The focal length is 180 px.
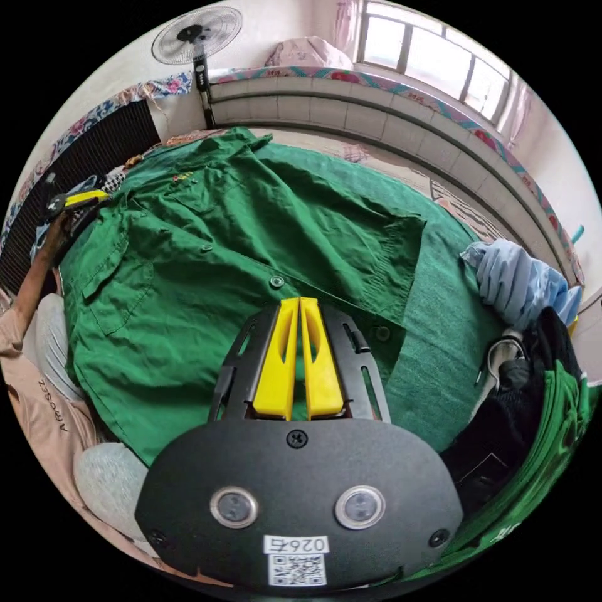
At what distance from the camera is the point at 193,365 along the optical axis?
8.43 inches

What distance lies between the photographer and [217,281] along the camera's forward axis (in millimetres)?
260

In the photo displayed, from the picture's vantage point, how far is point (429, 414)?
216 mm

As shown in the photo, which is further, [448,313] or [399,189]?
[399,189]

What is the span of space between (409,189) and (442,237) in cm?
18.6

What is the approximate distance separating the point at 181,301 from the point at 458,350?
513mm

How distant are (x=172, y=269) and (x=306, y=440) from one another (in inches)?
13.69

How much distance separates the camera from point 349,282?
0.869 feet

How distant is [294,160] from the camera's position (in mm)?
423

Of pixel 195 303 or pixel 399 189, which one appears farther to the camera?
pixel 399 189

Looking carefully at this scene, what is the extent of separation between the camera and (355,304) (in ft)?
0.83

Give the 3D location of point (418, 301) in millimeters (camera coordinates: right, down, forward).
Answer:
(212, -9, 284)

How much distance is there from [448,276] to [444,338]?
151 mm

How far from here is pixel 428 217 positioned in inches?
14.35

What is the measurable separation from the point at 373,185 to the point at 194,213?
1.524 feet

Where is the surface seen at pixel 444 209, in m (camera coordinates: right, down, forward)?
(0.437, -0.298, 0.392)

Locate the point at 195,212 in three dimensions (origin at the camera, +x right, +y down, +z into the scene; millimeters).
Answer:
(-257, -224, 341)

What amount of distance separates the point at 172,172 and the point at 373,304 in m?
0.74

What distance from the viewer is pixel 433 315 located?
0.28 m

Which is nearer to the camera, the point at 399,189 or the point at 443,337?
the point at 443,337

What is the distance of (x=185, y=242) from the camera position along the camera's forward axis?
0.28 metres
